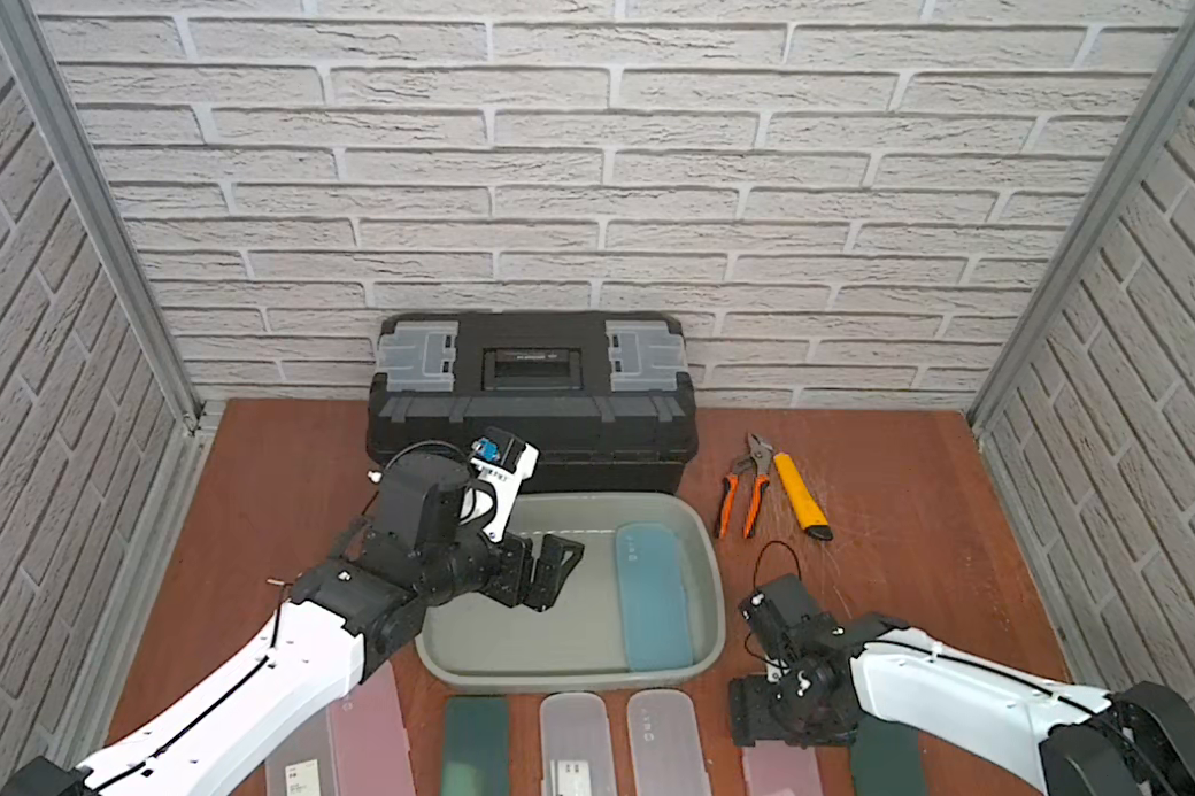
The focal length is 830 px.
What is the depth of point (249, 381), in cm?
124.0
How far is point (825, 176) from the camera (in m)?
0.984
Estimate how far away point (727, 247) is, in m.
1.067
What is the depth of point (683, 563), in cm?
104.9
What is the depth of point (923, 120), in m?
0.936
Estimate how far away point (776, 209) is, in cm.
102.0
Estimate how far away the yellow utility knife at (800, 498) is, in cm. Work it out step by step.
Physical span: about 14.0 cm
Opposite edges: (775, 456), (825, 540)
Apparent span = sqrt((825 - 775)^2 + (540 - 456)^2) = 98 px
Distance from the camera = focal length * physical span / apparent span = 830 * 14.0 / 98 = 118.6 cm
